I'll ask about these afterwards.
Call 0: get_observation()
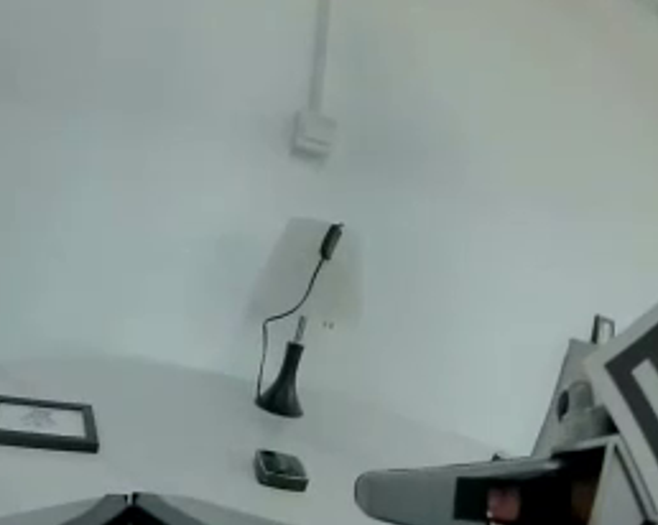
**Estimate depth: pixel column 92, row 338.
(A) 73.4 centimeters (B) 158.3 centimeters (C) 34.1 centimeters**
A

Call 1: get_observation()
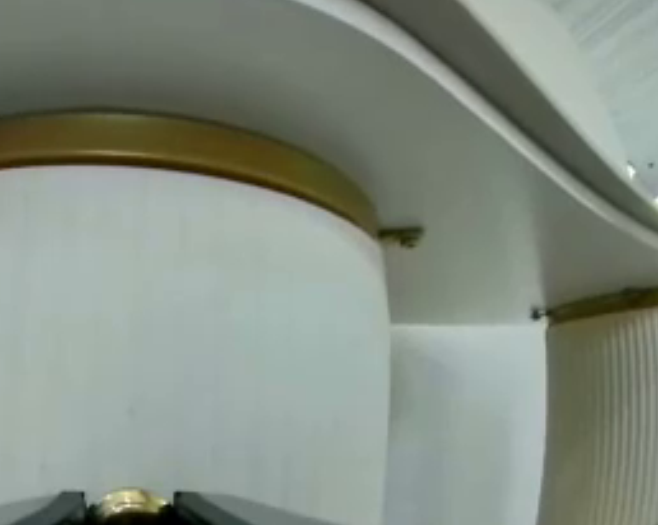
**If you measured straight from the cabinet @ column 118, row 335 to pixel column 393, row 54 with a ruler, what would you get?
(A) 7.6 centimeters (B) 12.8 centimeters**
B

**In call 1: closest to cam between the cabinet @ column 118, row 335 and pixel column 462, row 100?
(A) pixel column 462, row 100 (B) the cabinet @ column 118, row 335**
B

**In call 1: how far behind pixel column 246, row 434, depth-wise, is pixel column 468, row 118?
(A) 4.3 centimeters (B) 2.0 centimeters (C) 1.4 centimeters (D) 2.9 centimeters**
A

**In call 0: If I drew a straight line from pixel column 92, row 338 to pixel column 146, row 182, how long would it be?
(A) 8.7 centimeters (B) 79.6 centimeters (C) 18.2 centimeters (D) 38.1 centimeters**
D

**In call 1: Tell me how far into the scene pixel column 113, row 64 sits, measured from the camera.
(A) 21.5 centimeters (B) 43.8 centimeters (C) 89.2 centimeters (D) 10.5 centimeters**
D

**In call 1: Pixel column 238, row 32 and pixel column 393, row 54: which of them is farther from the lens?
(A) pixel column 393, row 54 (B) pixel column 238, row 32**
A

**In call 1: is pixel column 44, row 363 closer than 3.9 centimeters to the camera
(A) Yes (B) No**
B

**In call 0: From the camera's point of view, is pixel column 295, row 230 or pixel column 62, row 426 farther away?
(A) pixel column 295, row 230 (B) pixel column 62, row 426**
A

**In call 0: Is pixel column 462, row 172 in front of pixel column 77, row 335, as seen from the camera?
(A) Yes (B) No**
B

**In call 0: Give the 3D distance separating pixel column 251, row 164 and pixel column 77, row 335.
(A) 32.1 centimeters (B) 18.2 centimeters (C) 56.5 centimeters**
C

